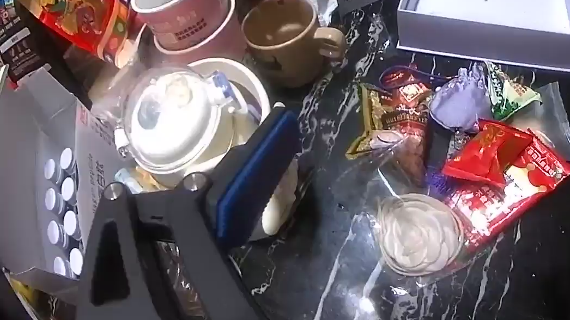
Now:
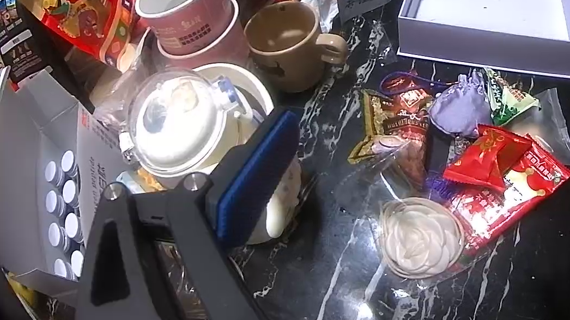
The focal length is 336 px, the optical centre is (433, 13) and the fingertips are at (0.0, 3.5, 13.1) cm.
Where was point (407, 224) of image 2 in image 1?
[406, 220]
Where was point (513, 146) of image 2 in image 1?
[513, 141]
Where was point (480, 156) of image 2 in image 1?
[480, 151]
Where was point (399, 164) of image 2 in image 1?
[397, 159]
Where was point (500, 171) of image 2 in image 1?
[500, 166]
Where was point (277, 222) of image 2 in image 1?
[274, 219]
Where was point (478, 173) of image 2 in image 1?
[478, 169]
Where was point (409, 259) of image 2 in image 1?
[407, 256]
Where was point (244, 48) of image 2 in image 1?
[241, 42]
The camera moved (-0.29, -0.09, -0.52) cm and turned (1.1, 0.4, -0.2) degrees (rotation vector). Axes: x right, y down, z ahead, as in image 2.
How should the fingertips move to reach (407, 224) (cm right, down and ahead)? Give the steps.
In image 1: (406, 220)
Lens distortion: too large to triangulate
Depth ≈ 22.7 cm
Right of the camera ≈ -2.1 cm
Down from the camera ≈ 16.7 cm
From the fingertips = (right, down, depth) − fingertips = (-2.1, 16.7, 22.7) − (0.0, 3.5, 13.1) = (-2.1, 13.2, 9.6) cm
Would the fingertips close on that exact spot? no
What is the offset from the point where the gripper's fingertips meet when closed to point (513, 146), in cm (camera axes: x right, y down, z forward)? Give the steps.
In image 1: (513, 141)
Lens distortion: too large to triangulate
Depth ≈ 26.5 cm
Right of the camera ≈ 6.8 cm
Down from the camera ≈ 11.3 cm
From the fingertips = (right, down, depth) − fingertips = (6.8, 11.3, 26.5) − (0.0, 3.5, 13.1) = (6.8, 7.8, 13.4) cm
Would the fingertips close on that exact spot? no
